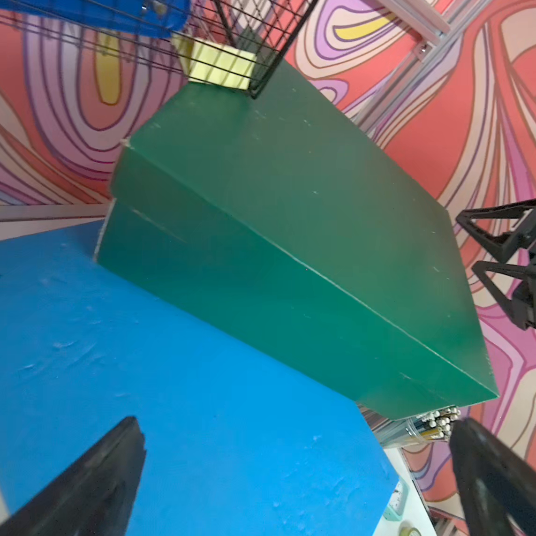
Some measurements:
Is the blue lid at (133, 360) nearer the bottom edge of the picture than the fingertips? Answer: No.
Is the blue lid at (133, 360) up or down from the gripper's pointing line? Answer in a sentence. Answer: To aim directly at the blue lid at (133, 360), the end effector must shift, in its own frame, down.
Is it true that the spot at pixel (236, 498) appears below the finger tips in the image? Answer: Yes.
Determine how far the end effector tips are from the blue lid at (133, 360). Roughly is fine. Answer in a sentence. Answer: From the end effector fingertips to the blue lid at (133, 360) it is 180 millimetres.
